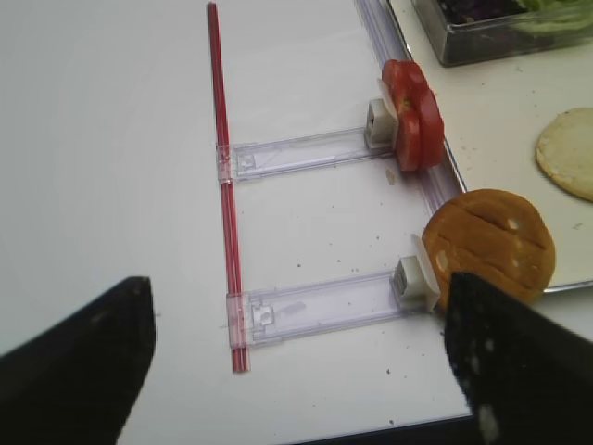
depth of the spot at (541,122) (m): 0.395
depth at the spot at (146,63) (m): 0.473
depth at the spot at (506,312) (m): 0.093
